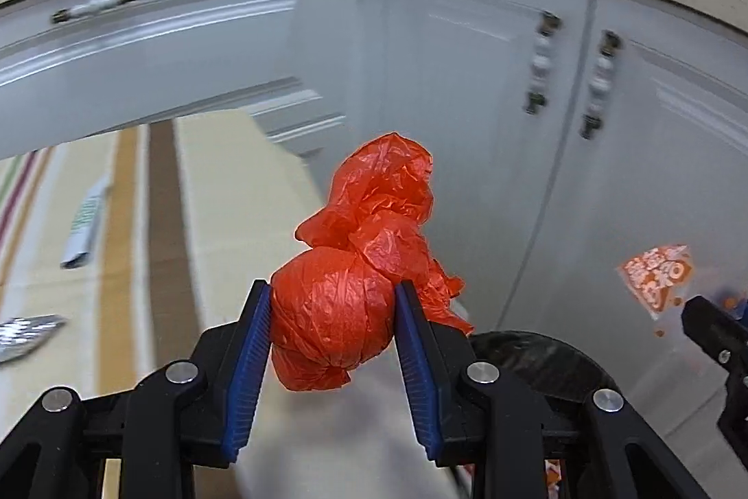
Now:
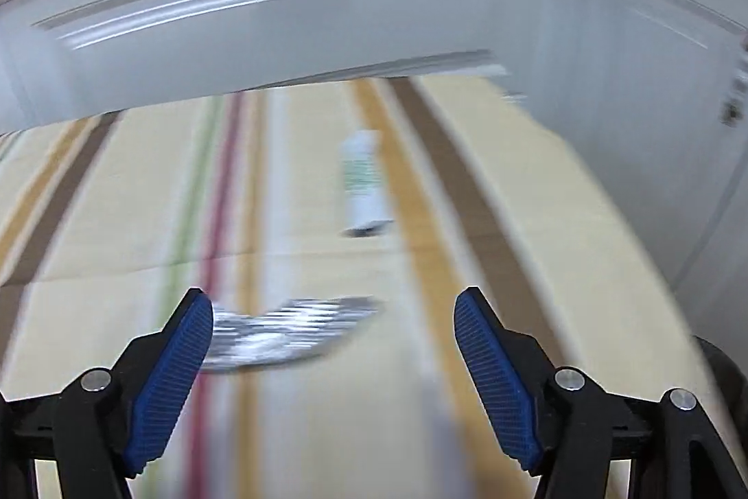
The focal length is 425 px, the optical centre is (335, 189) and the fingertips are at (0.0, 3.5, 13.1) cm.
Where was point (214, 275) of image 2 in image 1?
out of view
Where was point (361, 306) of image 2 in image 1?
[48, 321]
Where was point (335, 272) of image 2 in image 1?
[49, 297]
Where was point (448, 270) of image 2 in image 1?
[129, 291]
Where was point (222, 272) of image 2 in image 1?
out of view
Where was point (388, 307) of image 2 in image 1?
[71, 322]
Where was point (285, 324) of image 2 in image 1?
out of view
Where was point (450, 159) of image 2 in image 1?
[169, 194]
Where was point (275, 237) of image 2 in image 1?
[18, 272]
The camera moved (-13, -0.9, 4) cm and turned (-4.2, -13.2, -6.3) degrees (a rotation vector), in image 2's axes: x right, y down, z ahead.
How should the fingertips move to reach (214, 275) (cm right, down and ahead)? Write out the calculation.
Same point in image 1: out of view, so can't triangulate
Depth by eye ≈ 21.6 cm
Right of the camera ≈ -6.4 cm
Down from the camera ≈ 4.6 cm
From the fingertips = (right, down, depth) − fingertips = (-6.4, 4.6, 21.6) − (0.0, 3.5, 13.1) = (-6.4, 1.1, 8.5) cm
Between the fingers? no
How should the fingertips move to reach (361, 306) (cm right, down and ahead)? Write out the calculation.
Same point in image 1: (48, 321)
Lens distortion: too large to triangulate
Depth by eye ≈ 18.8 cm
Right of the camera = (x − centre x) × depth ÷ focal length = (361 − 335) × 18.8 ÷ 425 = 1.2 cm
Down from the camera = (y − centre y) × depth ÷ focal length = (306 − 189) × 18.8 ÷ 425 = 5.2 cm
From the fingertips = (right, down, depth) − fingertips = (1.2, 5.2, 18.8) − (0.0, 3.5, 13.1) = (1.2, 1.7, 5.7) cm
Between the fingers? no
